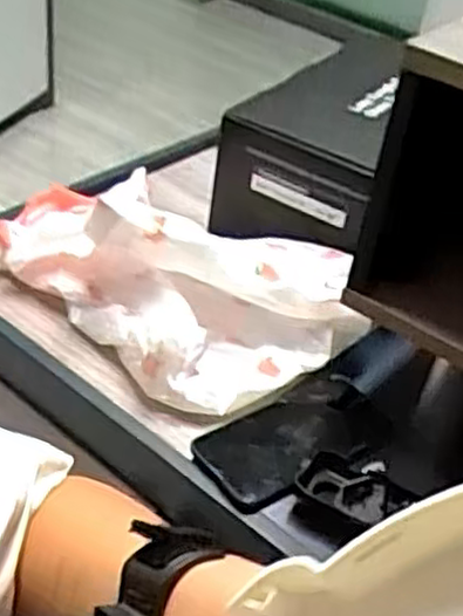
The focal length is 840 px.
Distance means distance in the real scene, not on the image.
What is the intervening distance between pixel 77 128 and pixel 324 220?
1.807 meters

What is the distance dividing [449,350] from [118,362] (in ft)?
0.937

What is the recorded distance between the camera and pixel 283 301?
2.410 ft

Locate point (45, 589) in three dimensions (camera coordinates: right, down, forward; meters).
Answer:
(-0.090, 0.136, 0.393)

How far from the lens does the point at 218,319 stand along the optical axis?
0.816 m

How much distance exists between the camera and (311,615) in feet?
0.733

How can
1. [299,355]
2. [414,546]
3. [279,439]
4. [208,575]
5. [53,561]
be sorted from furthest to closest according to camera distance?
[299,355] > [279,439] > [53,561] > [208,575] > [414,546]

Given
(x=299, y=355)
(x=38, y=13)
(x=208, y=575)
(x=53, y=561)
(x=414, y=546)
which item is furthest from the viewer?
(x=38, y=13)

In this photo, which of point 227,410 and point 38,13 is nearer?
point 227,410

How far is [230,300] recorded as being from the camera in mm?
802

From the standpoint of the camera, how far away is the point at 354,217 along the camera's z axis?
76.1 cm

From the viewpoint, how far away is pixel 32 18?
220.7cm

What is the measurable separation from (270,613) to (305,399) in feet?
1.758

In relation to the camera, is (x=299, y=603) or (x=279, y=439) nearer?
(x=299, y=603)

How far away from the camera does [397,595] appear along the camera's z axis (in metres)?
0.218

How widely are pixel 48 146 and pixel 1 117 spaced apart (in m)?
0.234

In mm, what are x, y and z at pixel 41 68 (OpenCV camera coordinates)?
(-514, -642, 2329)

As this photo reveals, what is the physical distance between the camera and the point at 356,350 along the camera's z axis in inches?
30.26

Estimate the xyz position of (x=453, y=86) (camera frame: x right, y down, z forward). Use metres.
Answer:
(0.135, -0.134, 0.537)

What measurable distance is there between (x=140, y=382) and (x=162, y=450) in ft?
0.284

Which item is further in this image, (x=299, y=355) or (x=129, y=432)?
(x=299, y=355)

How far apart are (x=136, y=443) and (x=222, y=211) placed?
29.5cm

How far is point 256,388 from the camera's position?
28.16 inches
